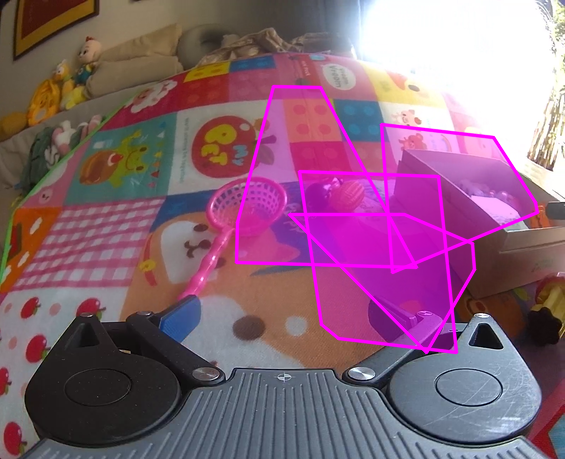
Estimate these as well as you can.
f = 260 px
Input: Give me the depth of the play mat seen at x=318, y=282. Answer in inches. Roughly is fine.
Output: I'd say 8 in.
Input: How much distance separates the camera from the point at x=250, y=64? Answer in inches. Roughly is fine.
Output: I'd estimate 19 in.
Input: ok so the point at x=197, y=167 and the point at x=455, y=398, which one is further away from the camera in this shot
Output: The point at x=197, y=167 is the more distant one.
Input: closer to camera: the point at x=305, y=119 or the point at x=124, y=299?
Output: The point at x=124, y=299 is nearer the lens.
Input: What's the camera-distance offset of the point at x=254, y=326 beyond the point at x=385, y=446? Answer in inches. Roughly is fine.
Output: My estimate is 6 in.
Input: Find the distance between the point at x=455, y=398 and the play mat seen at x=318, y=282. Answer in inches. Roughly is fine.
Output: Estimated: 7 in.
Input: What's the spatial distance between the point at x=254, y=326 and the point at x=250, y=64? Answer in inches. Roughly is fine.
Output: Roughly 21 in.
